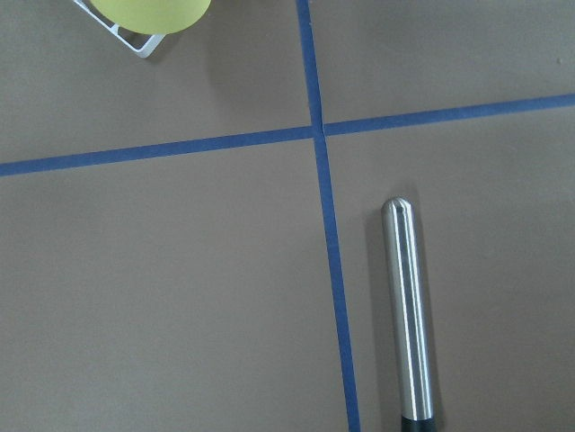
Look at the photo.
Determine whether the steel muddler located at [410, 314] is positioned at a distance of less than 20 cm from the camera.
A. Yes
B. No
B
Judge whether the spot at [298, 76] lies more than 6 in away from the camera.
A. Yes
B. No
A
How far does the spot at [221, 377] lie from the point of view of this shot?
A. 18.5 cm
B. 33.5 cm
B
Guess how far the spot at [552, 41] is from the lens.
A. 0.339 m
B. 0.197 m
A
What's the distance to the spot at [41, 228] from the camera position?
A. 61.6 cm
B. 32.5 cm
B
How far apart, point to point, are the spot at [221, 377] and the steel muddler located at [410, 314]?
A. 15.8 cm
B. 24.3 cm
A
